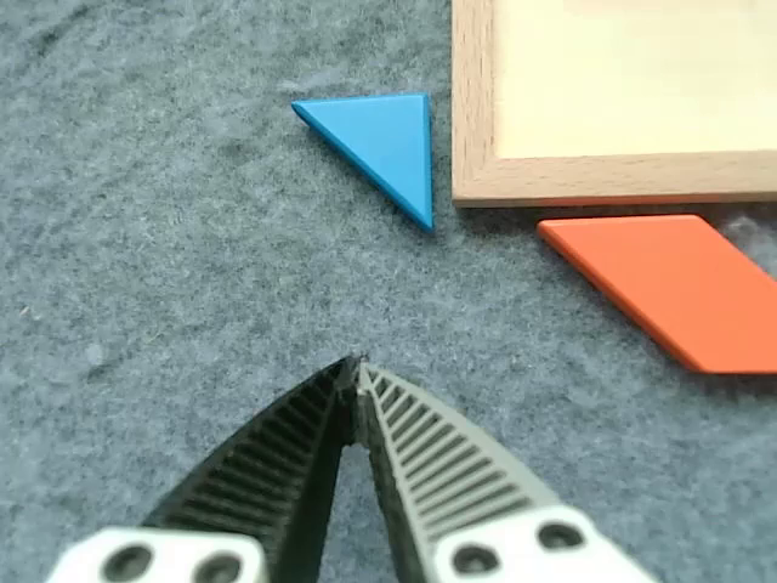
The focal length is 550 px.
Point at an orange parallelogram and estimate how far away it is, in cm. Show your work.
Position in the image: (674, 283)
Opposite edges: (636, 323), (714, 229)
Span in pixels = sqrt((714 - 636)^2 + (323 - 229)^2) = 122 px
Actual span ≈ 2.6 cm
Distance = focal length * actual span / span in pixels = 550 * 2.6 / 122 = 11.7 cm
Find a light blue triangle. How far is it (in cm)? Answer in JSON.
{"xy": [379, 145], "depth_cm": 13.2}
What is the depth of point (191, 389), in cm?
14.2
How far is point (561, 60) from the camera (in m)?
0.135
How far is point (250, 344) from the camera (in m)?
0.141
